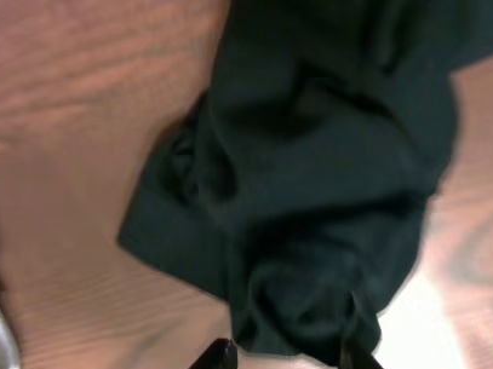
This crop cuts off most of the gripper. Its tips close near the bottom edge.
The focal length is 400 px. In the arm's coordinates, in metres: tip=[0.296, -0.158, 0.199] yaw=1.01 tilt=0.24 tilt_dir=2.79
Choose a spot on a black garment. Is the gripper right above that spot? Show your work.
Black garment: pixel (288, 185)
Spot straight below the gripper: (291, 211)
Offset right in the image ≈ -0.003 m
Offset up in the image ≈ 0.017 m
Image right, in the arm's axes = (cos(yaw), sin(yaw)) = (cos(1.01), sin(1.01)) = (0.532, 0.847)
Image up, in the arm's axes = (-sin(yaw), cos(yaw)) = (-0.847, 0.532)
Move = offset right × image right + offset up × image up = -0.003 × (0.532, 0.847) + 0.017 × (-0.847, 0.532) = (-0.016, 0.007) m
Target = tip + move = (0.296, -0.158) + (-0.016, 0.007) = (0.280, -0.151) m
Length of the move = √((-0.016)² + 0.007²) = 0.017 m
Lined up (within 0.02 m)? 0.017 < 0.02, so yes
